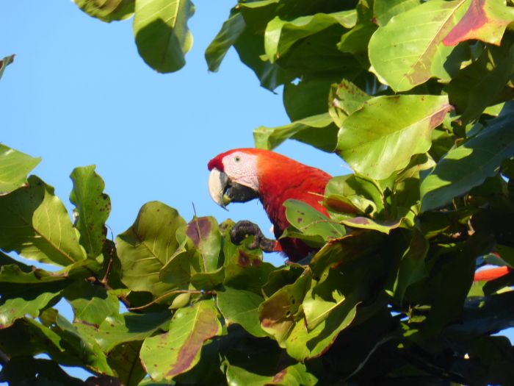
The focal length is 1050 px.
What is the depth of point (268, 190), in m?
1.798
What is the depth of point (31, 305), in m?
1.147
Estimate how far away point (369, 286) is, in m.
1.082
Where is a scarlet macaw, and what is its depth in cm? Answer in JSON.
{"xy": [274, 193], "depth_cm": 178.1}
